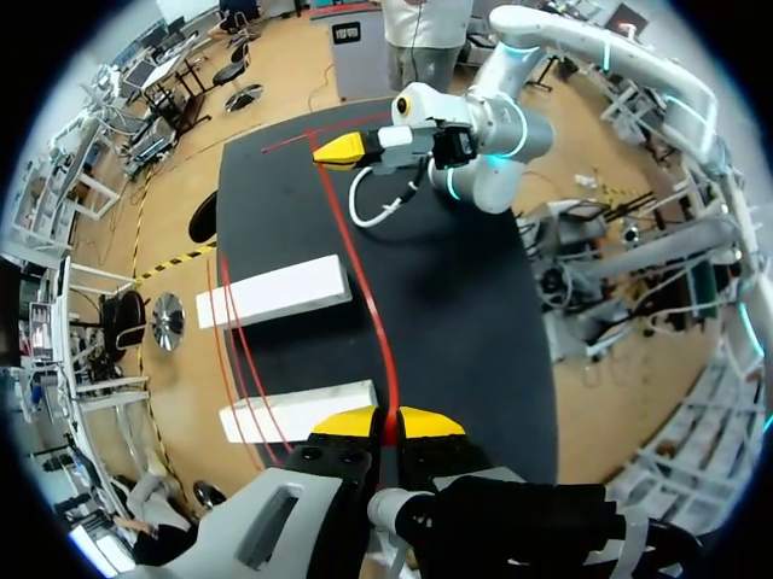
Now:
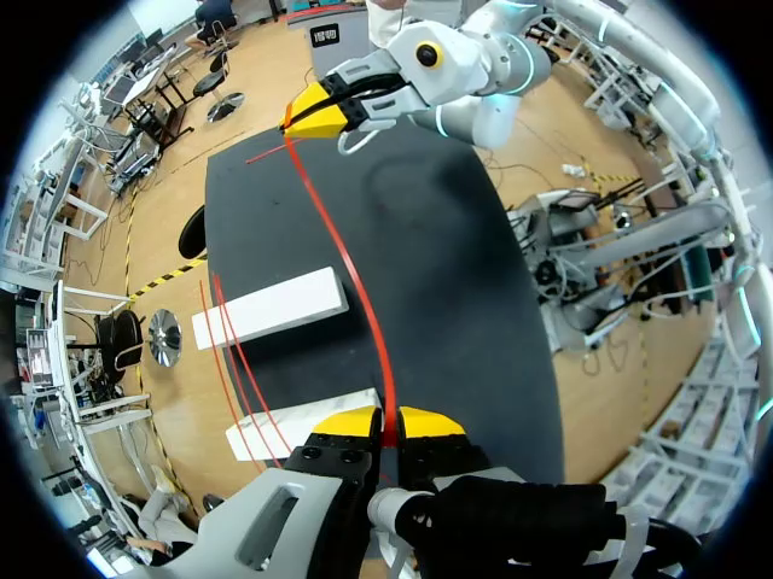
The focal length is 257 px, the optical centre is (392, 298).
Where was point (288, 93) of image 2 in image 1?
[306, 88]
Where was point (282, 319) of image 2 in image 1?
[284, 302]
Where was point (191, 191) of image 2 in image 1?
[204, 178]
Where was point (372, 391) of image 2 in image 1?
[369, 382]
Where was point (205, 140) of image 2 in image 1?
[222, 129]
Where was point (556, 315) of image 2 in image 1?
[559, 324]
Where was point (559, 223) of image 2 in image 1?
[568, 232]
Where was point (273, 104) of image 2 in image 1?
[291, 97]
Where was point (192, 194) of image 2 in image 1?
[205, 182]
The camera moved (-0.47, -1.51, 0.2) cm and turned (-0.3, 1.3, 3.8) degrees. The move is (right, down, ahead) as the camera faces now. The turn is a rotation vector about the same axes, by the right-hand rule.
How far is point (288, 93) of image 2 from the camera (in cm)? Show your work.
Same point in image 1: (306, 88)
Lens distortion: too large to triangulate
Depth ≈ 141.9 cm
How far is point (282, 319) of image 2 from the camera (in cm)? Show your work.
Same point in image 1: (284, 302)
Lens distortion: too large to triangulate
Depth ≈ 36.6 cm
